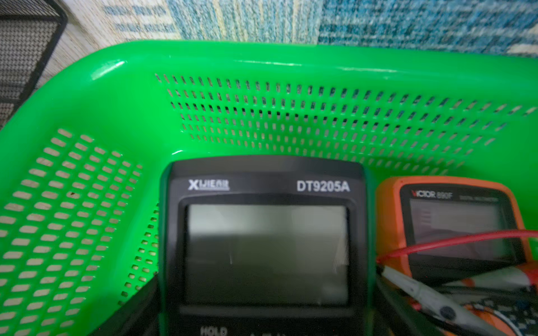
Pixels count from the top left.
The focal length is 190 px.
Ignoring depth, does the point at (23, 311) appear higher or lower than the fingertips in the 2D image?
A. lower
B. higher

A. lower

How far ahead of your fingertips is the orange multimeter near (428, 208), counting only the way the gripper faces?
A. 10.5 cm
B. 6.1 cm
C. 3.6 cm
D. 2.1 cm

C. 3.6 cm

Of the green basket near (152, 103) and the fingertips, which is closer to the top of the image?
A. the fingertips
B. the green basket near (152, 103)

B. the green basket near (152, 103)

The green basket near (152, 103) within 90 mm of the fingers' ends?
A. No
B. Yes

A. No

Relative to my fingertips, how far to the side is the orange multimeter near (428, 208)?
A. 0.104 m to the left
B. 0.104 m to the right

B. 0.104 m to the right

